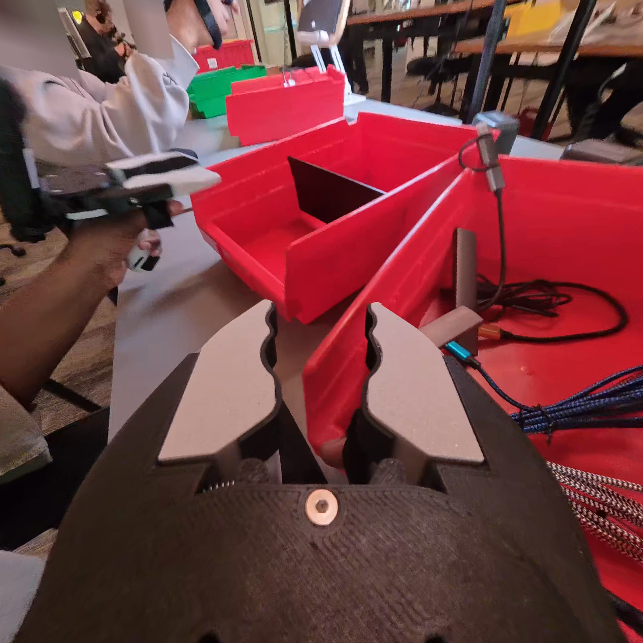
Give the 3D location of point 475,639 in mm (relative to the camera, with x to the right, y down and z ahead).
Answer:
(21, 43, 37)

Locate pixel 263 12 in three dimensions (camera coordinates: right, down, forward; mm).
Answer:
(-843, -4506, 3935)

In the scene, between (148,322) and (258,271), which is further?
(148,322)

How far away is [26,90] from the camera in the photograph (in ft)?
1.58

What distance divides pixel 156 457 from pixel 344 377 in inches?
4.39

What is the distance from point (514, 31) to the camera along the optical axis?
1.47m

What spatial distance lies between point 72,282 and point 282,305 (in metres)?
0.21

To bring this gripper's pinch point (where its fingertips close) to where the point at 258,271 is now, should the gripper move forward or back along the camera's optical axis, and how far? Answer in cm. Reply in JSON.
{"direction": "forward", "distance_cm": 11.1}

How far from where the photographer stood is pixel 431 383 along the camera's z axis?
8.1 cm

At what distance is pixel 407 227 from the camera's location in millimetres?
276

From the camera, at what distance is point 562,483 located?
0.14m

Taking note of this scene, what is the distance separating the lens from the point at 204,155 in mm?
677

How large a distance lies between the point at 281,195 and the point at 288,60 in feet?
17.48

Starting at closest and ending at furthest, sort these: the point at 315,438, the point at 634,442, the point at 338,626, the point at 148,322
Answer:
the point at 338,626 < the point at 315,438 < the point at 634,442 < the point at 148,322

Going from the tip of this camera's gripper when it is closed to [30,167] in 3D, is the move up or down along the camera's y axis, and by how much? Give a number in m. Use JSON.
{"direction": "up", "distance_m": 0.117}

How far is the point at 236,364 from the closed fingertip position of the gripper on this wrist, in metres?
0.07

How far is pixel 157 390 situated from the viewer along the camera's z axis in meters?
0.08

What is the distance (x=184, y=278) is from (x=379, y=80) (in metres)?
4.91

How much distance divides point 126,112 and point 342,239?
607 millimetres

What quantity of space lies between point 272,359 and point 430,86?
3.35 metres

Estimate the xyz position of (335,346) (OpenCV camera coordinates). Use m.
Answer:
(0.007, 0.013, 0.141)

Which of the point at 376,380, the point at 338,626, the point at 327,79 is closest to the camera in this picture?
the point at 338,626

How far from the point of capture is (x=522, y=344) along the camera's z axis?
23.5 centimetres

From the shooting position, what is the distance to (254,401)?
2.96 inches

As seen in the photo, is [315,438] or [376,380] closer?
[376,380]

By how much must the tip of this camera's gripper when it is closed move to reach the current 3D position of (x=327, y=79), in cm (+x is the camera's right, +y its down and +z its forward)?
(1.3, -53.3, 45.9)
